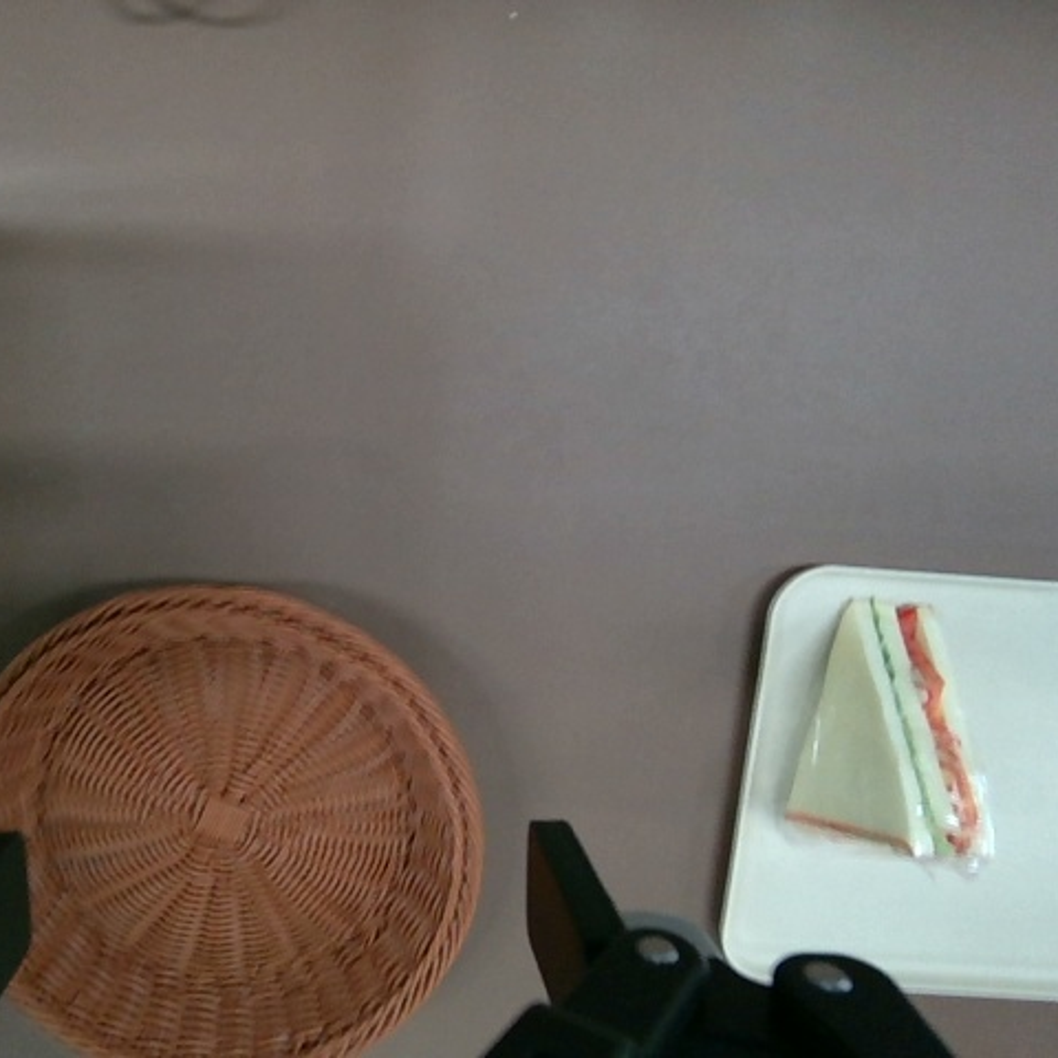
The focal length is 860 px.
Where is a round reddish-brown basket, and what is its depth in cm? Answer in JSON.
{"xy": [236, 792], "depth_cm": 49.7}
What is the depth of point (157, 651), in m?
0.480
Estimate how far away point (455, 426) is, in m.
0.480
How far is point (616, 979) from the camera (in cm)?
9.8
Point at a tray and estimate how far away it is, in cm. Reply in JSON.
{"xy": [1010, 931], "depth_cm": 53.7}
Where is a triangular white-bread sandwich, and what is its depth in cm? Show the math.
Pixel: (884, 772)
Edges: (884, 840), (942, 641)
Size in pixels = sqrt((942 - 884)^2 + (840 - 641)^2) = 207 px
Physical size ≈ 12.1 cm
Distance = focal length * physical size / size in pixels = 860 * 12.1 / 207 = 50.3 cm
